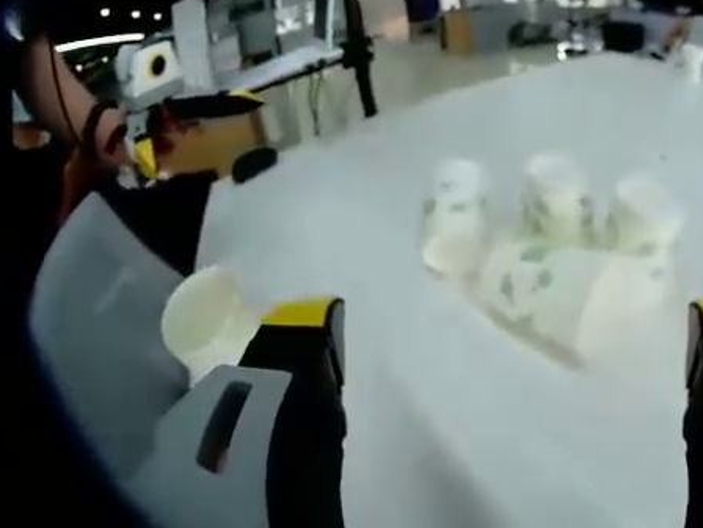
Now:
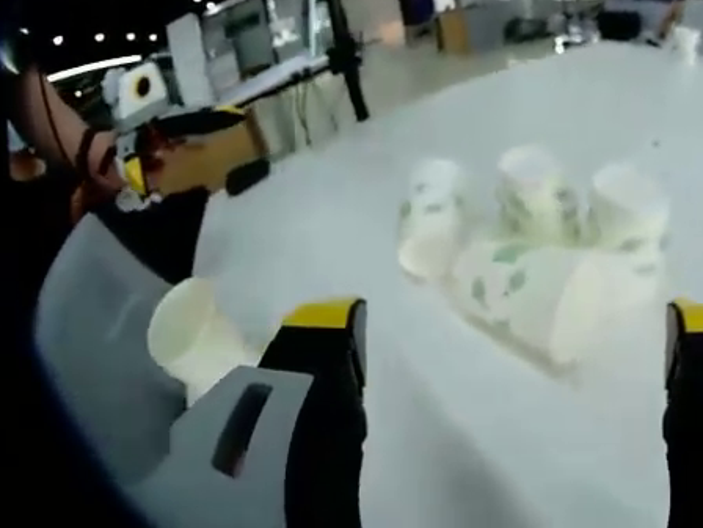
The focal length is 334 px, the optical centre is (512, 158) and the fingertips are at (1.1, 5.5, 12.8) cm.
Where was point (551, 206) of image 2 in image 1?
[572, 211]
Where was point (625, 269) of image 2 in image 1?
[642, 272]
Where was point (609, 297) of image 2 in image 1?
[626, 299]
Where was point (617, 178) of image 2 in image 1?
[640, 188]
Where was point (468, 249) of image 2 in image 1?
[493, 247]
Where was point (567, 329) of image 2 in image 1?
[591, 326]
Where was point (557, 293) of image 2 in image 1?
[584, 292]
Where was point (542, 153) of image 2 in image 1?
[565, 160]
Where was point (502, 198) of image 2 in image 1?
[527, 201]
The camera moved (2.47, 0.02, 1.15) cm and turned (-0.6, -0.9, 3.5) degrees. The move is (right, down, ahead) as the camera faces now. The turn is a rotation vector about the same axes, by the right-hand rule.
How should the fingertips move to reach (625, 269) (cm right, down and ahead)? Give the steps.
Match in image 1: (642, 272)
Lens distortion: too large to triangulate
Depth by eye ~ 19.5 cm
Right of the camera ~ 7.2 cm
Down from the camera ~ 7.1 cm
From the fingertips = (right, down, depth) - fingertips = (7.2, 7.1, 19.5) - (1.1, 5.5, 12.8) = (6.1, 1.6, 6.7) cm
Would the fingertips close on that exact spot? no
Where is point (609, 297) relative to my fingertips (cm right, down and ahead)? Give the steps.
Match in image 1: (626, 299)
Lens distortion: too large to triangulate
Depth by eye ~ 19.8 cm
Right of the camera ~ 6.4 cm
Down from the camera ~ 9.1 cm
From the fingertips = (right, down, depth) - fingertips = (6.4, 9.1, 19.8) - (1.1, 5.5, 12.8) = (5.3, 3.6, 7.0) cm
Would the fingertips close on that exact spot? no
